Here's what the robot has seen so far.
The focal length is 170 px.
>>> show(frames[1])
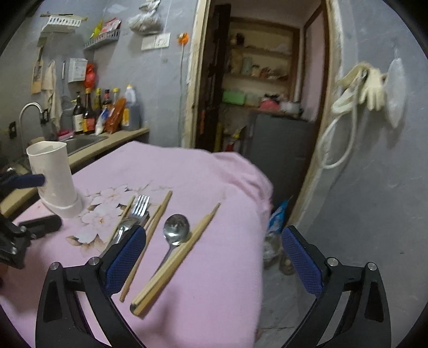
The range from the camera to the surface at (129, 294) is 13.6 centimetres.
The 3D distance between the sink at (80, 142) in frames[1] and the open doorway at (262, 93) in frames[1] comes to 192.4 centimetres.
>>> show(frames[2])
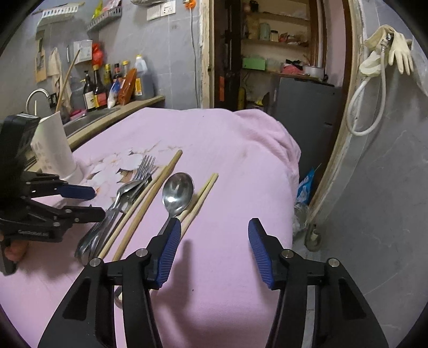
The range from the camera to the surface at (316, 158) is 104.8 centimetres.
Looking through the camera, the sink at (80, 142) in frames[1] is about 65.2 centimetres away.
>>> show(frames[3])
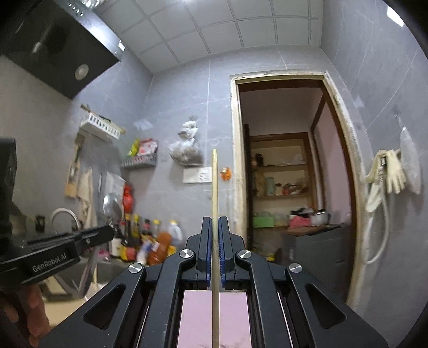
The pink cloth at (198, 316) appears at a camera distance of 31.5 centimetres.
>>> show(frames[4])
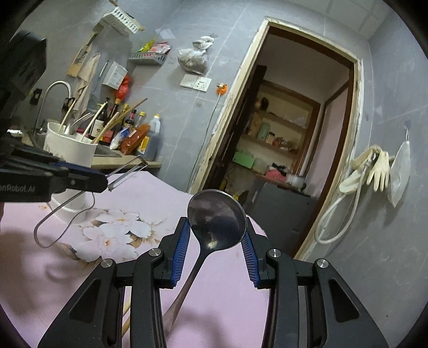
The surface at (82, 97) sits 60.3 centimetres from the camera.
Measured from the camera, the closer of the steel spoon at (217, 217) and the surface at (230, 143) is the steel spoon at (217, 217).
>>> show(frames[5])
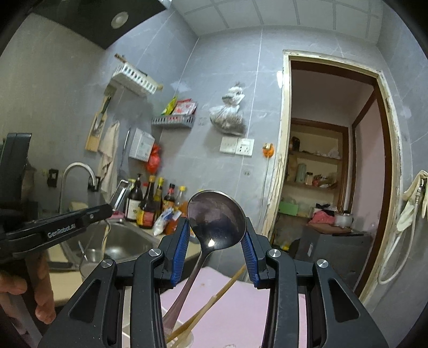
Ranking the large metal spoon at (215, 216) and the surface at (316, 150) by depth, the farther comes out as the surface at (316, 150).
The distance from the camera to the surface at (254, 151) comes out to 77.3 centimetres.
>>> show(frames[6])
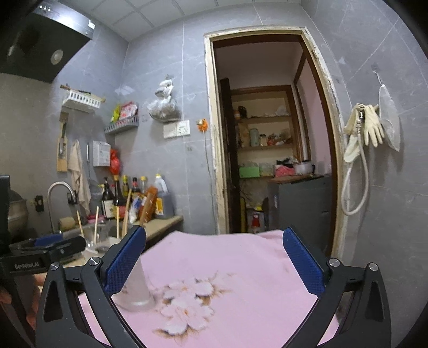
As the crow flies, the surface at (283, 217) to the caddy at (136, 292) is 112.3 centimetres.
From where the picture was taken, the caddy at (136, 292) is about 21.4 centimetres away.
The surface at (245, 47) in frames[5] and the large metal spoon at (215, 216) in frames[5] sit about 125.5 centimetres from each other.
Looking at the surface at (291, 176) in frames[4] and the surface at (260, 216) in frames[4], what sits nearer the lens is the surface at (260, 216) in frames[4].
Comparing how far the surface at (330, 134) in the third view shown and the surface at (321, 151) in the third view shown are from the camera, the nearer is the surface at (330, 134) in the third view shown.
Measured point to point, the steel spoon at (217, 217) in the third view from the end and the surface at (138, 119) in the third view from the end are 98.3 centimetres apart.
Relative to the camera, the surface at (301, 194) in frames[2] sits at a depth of 103.8 centimetres.
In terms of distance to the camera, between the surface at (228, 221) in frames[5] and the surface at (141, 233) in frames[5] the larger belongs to the surface at (141, 233) in frames[5].
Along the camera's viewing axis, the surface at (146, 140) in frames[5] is 86.1 centimetres out.
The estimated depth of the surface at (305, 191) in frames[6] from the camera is 107.8 centimetres.
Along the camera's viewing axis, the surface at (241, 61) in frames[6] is 162.9 centimetres out.
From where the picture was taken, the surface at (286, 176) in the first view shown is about 118.7 centimetres away.
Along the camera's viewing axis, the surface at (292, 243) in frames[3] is 104.1 centimetres out.
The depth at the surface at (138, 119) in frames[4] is 88.4 centimetres.
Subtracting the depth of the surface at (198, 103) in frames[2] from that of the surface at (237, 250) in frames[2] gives -61.7 centimetres.
